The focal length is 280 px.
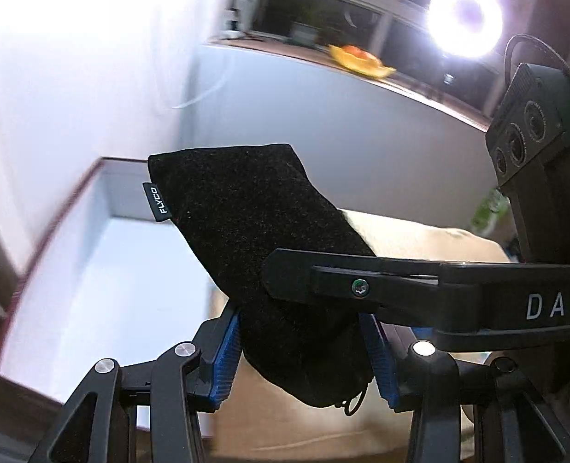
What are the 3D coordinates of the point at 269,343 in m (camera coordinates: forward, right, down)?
(0.106, -0.006, 0.044)

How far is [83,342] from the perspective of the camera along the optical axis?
0.771 feet

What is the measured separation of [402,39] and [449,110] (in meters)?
0.72

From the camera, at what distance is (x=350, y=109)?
0.72 m

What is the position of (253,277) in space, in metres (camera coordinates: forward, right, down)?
(0.113, -0.013, 0.018)

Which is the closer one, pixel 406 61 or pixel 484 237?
pixel 484 237

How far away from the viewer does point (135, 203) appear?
1.197 feet

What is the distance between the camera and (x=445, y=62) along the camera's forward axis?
0.71 meters

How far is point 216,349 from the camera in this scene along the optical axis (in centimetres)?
8.1

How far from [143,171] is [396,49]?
1.45m

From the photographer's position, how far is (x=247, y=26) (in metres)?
1.12

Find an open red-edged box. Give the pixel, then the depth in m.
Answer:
(96, 247), 0.327 m

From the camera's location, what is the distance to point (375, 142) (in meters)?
0.79

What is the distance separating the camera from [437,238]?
0.52 meters

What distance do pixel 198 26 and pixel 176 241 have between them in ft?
1.74

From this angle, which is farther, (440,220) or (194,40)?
(440,220)

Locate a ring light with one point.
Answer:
(464, 19)

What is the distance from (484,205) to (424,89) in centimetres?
53.2

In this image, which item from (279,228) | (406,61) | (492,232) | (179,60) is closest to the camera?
(279,228)
